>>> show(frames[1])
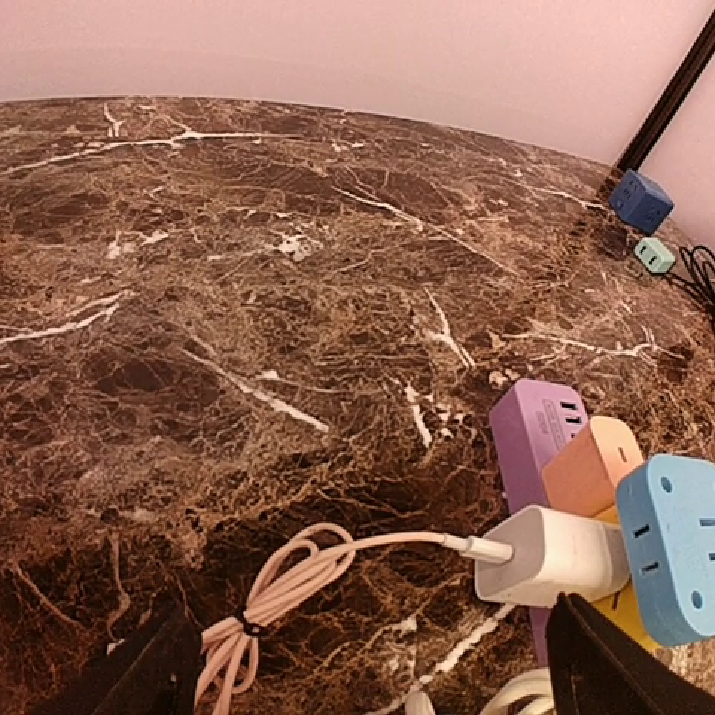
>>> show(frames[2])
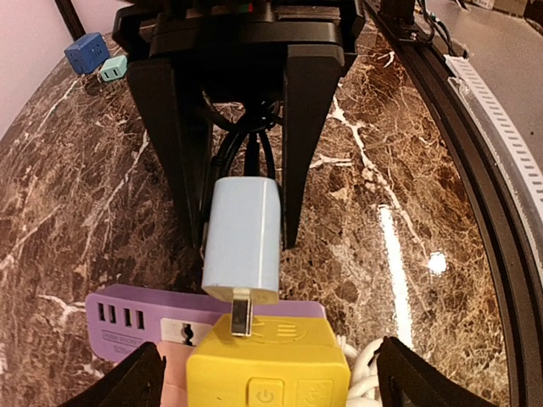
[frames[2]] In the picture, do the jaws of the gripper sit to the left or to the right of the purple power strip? right
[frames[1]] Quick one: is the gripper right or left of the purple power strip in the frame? left
